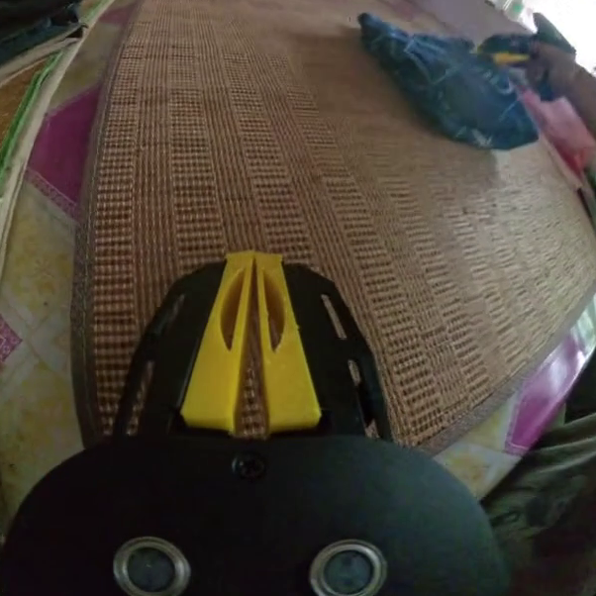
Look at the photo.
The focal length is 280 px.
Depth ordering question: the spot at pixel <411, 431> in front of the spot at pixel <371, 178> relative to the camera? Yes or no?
yes
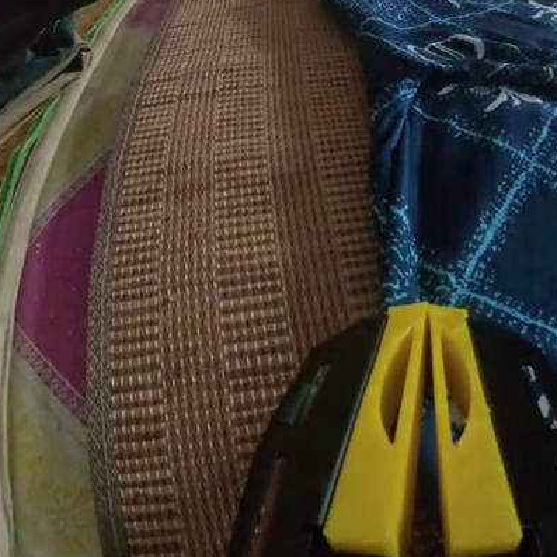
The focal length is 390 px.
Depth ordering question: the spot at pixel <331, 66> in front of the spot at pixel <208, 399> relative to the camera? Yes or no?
no
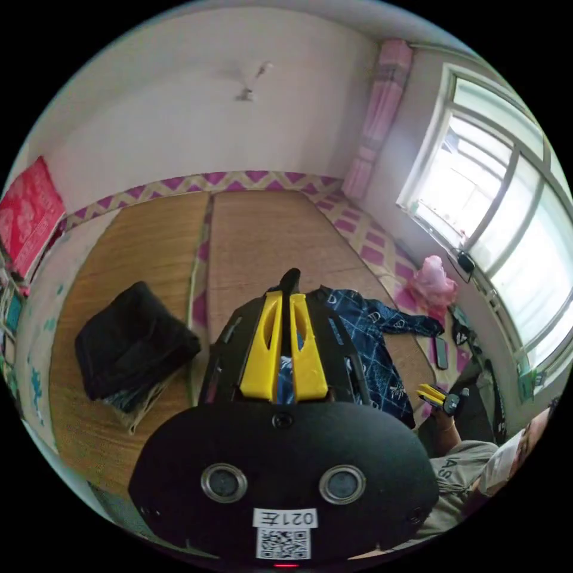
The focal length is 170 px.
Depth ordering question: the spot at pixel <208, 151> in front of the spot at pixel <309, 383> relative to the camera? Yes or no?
no
